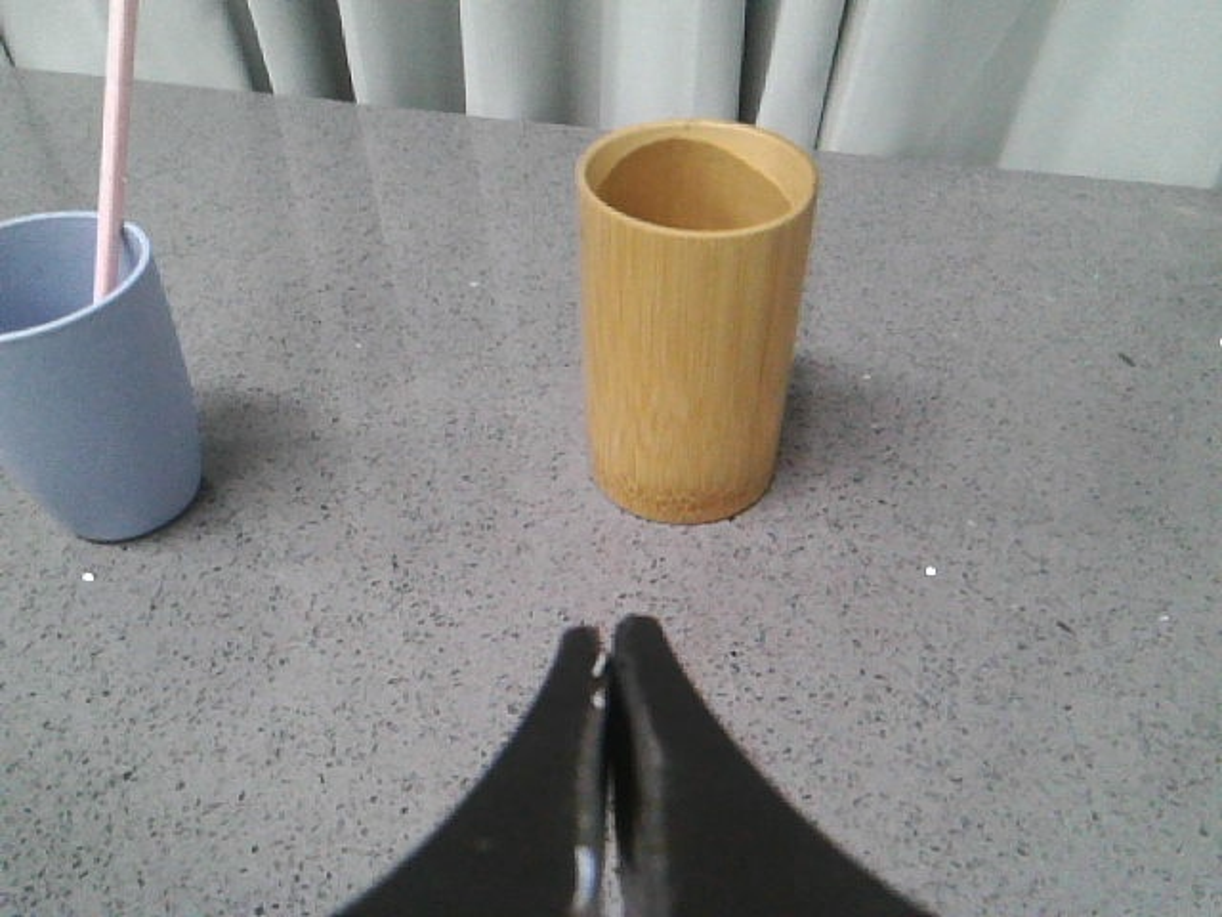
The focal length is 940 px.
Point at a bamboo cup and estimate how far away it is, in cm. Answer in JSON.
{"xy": [697, 209], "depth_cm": 34.7}
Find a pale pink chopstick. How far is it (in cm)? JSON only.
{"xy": [121, 58], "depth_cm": 29.6}
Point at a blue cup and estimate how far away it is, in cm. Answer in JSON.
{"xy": [100, 425], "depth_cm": 31.2}
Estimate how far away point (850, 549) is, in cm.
35.3
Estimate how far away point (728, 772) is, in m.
0.08
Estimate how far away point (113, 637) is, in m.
0.32
